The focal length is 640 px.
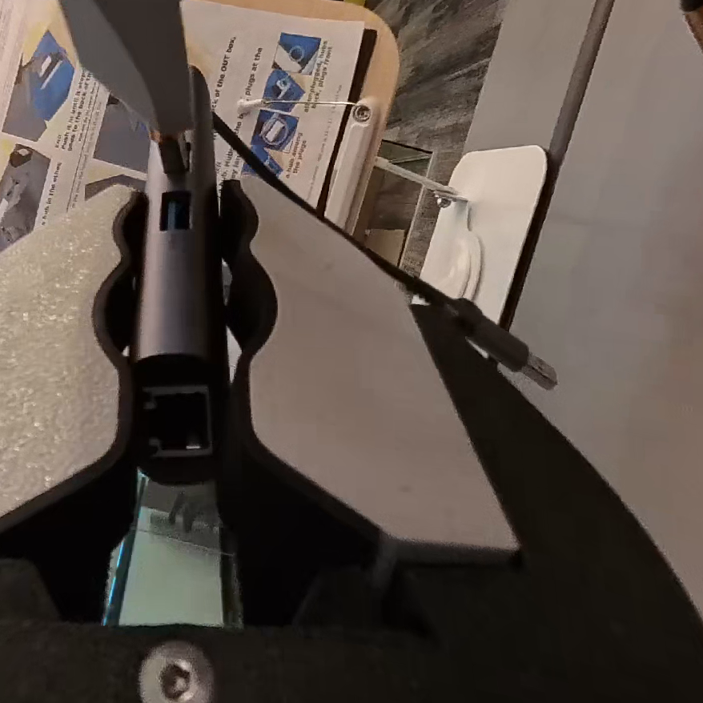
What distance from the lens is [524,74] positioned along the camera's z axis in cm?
55.2

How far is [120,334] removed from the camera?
0.097 m

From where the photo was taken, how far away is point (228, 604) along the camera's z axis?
450.8cm

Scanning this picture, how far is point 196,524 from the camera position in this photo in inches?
204.05

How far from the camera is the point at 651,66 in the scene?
0.402m

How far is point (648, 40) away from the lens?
16.09 inches

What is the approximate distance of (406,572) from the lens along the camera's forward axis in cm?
7.0
